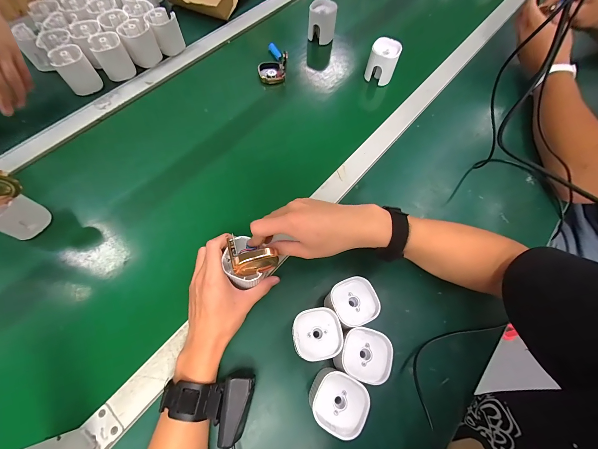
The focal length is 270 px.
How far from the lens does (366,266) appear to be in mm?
406

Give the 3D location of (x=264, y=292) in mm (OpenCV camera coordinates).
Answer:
(-45, 89, 356)

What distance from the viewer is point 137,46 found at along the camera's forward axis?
544mm

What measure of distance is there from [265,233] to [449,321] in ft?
0.942

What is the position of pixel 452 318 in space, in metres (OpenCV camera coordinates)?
(0.216, 0.132, 0.380)

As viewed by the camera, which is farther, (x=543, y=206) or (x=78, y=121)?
(x=78, y=121)

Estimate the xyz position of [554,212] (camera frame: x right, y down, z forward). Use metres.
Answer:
(0.433, -0.020, 0.460)

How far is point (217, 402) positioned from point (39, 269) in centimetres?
33.9

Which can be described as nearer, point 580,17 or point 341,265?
point 341,265

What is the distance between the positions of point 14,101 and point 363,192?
61.1cm

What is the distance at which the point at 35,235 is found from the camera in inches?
16.32

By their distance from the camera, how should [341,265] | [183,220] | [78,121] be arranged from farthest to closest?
[78,121] → [183,220] → [341,265]

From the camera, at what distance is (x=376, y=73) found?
0.589 meters

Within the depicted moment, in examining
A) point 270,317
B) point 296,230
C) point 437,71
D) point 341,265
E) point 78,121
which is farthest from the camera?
point 437,71

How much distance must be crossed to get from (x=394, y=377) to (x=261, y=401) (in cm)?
17.2

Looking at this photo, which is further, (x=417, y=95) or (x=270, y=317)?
(x=417, y=95)

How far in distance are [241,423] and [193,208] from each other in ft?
1.059

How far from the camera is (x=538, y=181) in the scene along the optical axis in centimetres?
47.3

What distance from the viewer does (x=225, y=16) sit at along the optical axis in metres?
0.644

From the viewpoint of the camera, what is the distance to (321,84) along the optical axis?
0.588 metres

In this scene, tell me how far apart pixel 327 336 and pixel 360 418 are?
0.278 ft

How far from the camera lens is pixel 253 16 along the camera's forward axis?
0.677 m

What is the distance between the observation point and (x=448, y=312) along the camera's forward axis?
385mm
